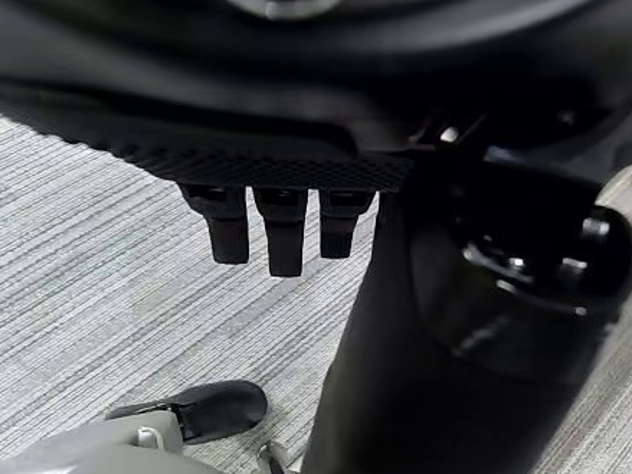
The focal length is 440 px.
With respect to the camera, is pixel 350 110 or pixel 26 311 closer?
pixel 350 110

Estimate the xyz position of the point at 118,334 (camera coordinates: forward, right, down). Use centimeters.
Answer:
(57.5, -25.5, 12.8)

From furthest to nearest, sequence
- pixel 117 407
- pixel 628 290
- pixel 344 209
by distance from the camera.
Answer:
pixel 117 407 → pixel 344 209 → pixel 628 290

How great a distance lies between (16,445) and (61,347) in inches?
4.81

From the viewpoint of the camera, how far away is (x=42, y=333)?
22.02 inches

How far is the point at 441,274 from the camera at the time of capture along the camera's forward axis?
6.5cm

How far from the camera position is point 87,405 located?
1.807 feet

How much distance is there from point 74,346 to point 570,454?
75.0cm

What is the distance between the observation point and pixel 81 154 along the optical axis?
2.015 ft

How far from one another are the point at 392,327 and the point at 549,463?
756mm

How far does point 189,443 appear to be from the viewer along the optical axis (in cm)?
53.2

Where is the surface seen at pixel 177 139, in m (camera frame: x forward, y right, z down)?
(0.068, -0.021, -0.015)

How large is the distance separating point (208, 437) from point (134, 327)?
17.1 centimetres

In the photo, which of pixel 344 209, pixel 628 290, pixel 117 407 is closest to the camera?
pixel 628 290

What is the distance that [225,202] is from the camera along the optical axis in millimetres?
121

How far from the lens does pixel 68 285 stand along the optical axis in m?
0.58

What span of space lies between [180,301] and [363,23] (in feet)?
1.93

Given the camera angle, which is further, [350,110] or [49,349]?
[49,349]

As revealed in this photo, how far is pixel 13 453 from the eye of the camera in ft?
1.73

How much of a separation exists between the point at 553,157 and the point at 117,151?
6.6cm

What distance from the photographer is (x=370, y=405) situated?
7.8 cm

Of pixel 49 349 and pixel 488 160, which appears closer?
pixel 488 160

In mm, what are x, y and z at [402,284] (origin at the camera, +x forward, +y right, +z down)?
(72, 14, 8)
